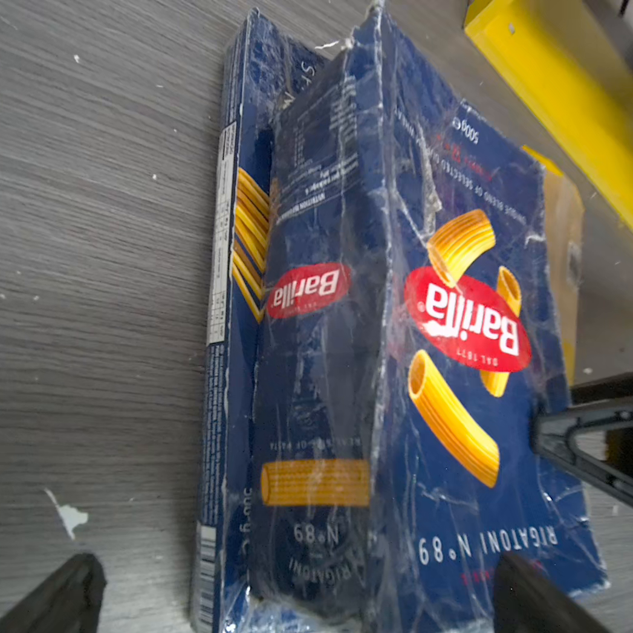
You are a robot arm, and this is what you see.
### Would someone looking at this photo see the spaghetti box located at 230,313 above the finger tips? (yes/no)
Yes.

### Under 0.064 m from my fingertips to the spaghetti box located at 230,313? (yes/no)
No.

